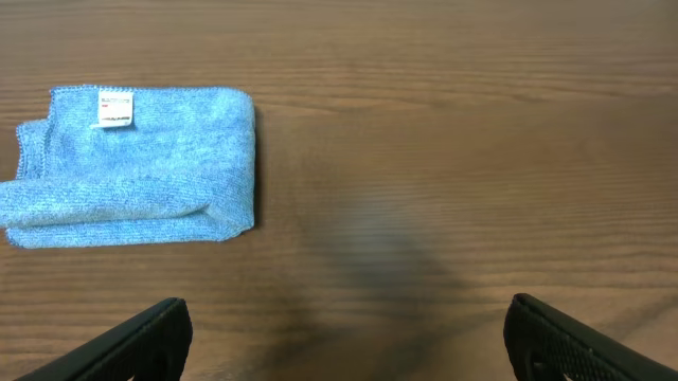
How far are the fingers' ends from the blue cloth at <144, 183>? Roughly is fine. 169 millimetres.
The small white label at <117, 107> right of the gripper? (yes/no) No.
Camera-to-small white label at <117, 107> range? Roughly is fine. Roughly 245 millimetres.
